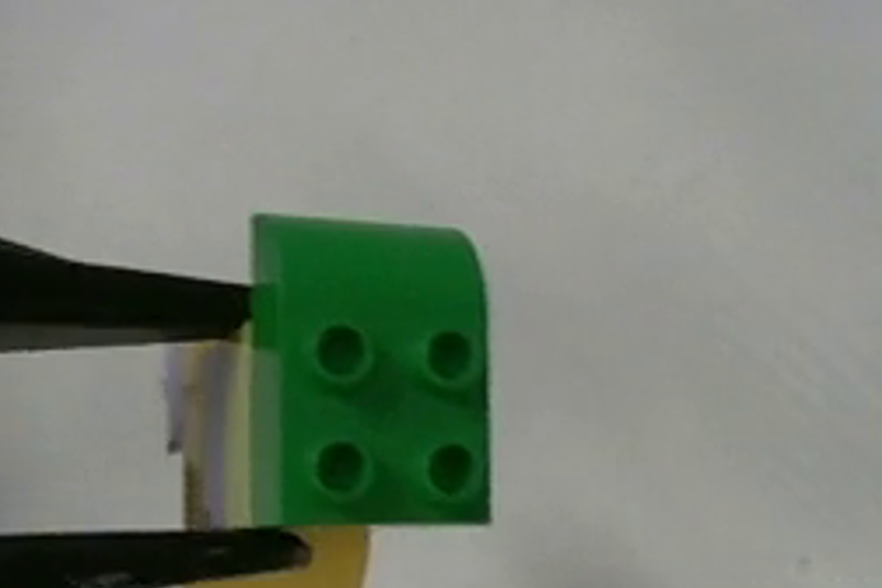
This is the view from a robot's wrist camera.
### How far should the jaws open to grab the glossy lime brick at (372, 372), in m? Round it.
0.03 m.

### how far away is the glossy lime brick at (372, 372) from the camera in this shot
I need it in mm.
195 mm.

